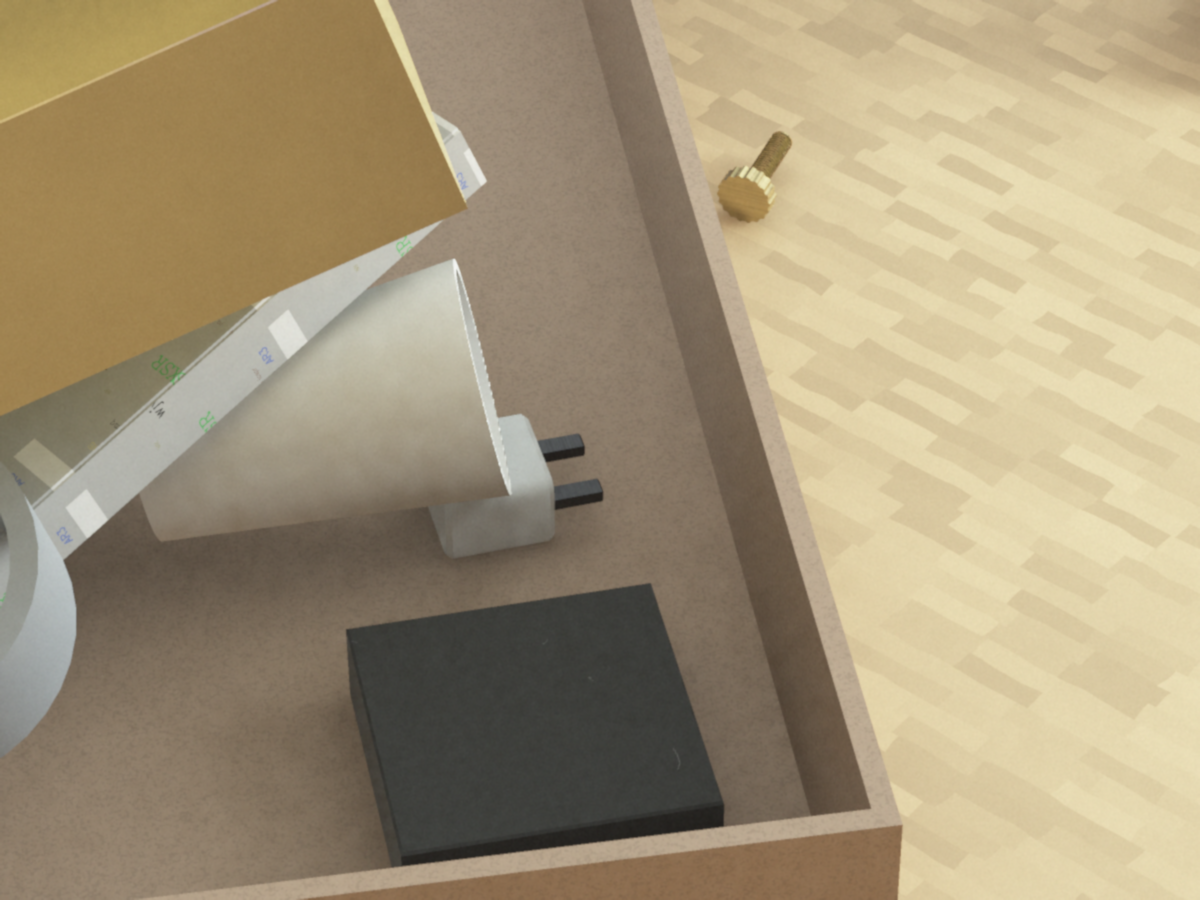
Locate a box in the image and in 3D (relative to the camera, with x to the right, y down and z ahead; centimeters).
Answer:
(529, 728), at (-2.0, 7.8, 109.8)

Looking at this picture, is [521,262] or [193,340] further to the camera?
[521,262]

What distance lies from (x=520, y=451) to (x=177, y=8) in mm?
169

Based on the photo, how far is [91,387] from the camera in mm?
1119

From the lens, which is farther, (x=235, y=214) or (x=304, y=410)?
(x=304, y=410)

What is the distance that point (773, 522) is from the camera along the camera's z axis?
111.9 cm

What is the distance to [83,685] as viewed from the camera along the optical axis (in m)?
1.15

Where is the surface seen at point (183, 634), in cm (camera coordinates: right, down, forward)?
(-12.4, 5.5, 116.8)

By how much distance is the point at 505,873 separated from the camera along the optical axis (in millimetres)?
997

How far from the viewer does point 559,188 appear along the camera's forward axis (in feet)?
4.37

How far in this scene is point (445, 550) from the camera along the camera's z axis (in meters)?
1.19

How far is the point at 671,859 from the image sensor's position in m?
1.00

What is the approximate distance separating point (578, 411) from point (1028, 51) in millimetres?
257

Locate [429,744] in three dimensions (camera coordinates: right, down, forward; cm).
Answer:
(-4.8, 8.2, 109.4)

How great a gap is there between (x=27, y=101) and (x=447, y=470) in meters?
0.17

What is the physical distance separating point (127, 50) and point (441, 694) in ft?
0.74

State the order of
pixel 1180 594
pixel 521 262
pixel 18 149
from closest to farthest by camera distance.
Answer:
pixel 18 149 < pixel 1180 594 < pixel 521 262

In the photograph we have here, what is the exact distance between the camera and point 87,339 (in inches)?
39.48
